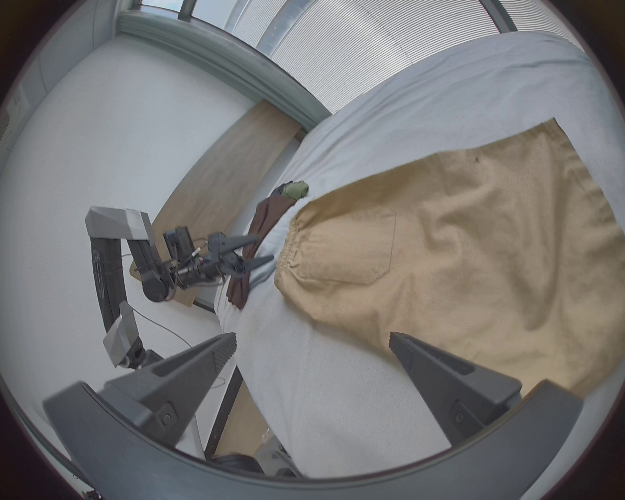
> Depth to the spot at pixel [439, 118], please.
8.7 inches
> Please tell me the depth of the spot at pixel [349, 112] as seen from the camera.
28.1 inches
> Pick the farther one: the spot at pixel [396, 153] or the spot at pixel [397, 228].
The spot at pixel [396, 153]
